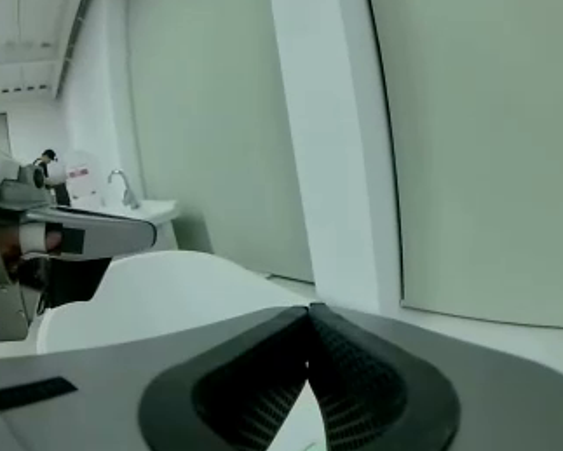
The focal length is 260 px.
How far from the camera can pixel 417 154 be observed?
596 mm

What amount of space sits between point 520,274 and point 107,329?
1.25 metres

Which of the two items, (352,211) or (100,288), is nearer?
(352,211)

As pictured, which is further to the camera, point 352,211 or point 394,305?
point 394,305

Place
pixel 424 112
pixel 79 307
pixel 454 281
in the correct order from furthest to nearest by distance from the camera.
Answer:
pixel 79 307, pixel 454 281, pixel 424 112

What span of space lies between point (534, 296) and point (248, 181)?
102.1 centimetres

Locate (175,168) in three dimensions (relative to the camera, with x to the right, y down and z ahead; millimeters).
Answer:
(-609, -310, 1434)

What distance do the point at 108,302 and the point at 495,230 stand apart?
1.23 metres

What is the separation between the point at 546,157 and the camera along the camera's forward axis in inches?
15.47

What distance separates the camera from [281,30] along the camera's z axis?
0.56 meters

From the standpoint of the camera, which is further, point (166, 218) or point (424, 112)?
point (166, 218)

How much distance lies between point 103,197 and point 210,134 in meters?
1.88

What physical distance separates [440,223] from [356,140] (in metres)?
0.32

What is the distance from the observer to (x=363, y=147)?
1.785ft

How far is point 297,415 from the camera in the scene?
79.8 cm

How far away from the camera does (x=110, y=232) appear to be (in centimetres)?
19.4

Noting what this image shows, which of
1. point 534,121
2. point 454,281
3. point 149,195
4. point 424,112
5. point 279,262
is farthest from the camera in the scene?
point 149,195

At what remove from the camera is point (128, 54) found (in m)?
1.52

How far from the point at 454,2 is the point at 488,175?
42.1 centimetres

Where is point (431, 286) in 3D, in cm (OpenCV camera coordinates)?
(42.6, 19.1, 69.7)

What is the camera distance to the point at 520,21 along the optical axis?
0.31m

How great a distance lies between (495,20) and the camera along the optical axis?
0.35 metres

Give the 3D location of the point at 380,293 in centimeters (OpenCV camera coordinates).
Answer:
(25.3, 18.3, 65.9)
